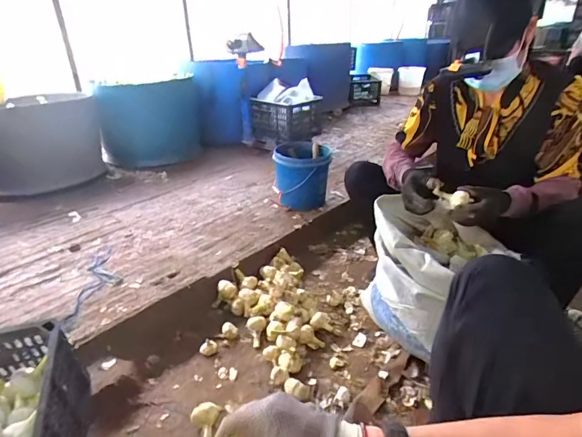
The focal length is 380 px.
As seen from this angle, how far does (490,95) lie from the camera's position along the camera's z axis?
3.278 ft

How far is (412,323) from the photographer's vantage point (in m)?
0.86

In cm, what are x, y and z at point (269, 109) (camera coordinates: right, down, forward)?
(-12.5, -62.3, 218.7)

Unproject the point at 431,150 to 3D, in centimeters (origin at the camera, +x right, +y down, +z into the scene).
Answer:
(42.3, -20.4, 114.9)

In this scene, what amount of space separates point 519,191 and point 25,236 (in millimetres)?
1674

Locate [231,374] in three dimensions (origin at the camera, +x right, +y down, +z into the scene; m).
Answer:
(-0.156, 0.407, 0.995)

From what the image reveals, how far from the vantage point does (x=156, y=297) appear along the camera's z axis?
1122mm

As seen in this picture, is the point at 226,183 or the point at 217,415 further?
the point at 226,183

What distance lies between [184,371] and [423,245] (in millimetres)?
720

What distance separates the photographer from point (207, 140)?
2.29 metres

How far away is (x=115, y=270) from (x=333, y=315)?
730mm

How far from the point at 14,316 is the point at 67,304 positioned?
0.455 feet

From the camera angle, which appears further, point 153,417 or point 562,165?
point 562,165

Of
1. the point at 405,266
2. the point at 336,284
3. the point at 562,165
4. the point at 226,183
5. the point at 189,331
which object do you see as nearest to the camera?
the point at 405,266

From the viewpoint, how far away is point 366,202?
112.3 cm

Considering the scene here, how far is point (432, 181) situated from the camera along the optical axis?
92.4 centimetres

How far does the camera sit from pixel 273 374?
98.1cm

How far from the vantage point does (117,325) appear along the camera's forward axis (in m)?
1.02

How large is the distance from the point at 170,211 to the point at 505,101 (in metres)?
1.29

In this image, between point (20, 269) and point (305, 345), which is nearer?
point (305, 345)

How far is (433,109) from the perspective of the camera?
1.11 m

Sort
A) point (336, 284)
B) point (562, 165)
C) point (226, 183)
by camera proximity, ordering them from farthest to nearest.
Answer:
1. point (226, 183)
2. point (336, 284)
3. point (562, 165)

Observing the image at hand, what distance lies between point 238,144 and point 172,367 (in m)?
1.56
